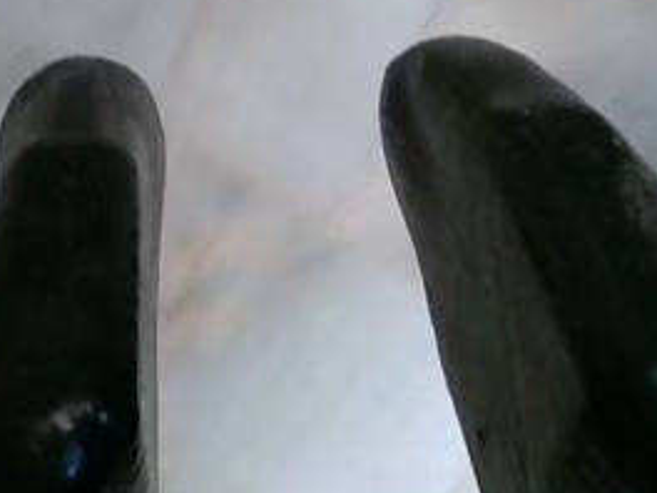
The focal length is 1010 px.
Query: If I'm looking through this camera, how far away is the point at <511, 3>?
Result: 75.5 centimeters
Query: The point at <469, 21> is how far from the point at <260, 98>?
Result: 16.8 centimeters
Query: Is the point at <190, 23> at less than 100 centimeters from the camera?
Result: yep
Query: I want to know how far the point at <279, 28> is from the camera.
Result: 70.0 centimeters
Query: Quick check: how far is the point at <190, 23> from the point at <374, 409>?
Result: 28.7 centimeters
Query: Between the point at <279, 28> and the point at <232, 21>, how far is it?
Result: 3.4 centimeters
